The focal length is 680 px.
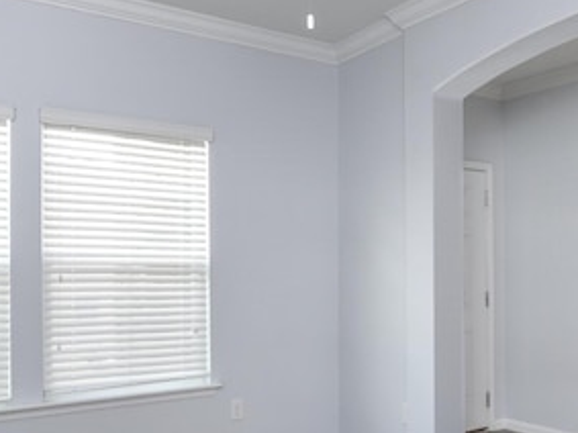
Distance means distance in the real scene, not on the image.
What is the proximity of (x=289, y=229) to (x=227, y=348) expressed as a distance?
2.87 ft

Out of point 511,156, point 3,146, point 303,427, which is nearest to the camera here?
point 3,146

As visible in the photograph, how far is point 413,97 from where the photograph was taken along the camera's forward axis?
4061 mm

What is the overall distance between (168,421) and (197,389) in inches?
9.8

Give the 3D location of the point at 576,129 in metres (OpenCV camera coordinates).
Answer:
(2.21, -0.66, 5.09)

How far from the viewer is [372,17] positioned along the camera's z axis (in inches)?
165

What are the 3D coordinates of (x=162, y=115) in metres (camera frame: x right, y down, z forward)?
(-0.72, -0.58, 4.19)

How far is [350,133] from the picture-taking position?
4679mm

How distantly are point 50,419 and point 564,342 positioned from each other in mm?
3652

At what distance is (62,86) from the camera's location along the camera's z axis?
155 inches

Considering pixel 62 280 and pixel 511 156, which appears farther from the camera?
pixel 511 156

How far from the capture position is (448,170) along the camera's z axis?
3.94 metres

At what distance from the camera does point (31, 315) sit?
12.2 ft

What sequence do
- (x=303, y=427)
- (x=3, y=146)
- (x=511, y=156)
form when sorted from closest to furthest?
(x=3, y=146) < (x=303, y=427) < (x=511, y=156)

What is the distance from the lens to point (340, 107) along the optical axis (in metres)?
4.81

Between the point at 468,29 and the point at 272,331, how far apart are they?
2.19 meters

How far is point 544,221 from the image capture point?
17.4 feet

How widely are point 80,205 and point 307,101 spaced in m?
1.65

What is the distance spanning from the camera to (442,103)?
13.0ft

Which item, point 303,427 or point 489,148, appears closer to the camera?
point 303,427

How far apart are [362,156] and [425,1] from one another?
3.54 ft

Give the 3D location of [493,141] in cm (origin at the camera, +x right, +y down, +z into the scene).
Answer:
(173, -62, 568)

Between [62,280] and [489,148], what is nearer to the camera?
[62,280]
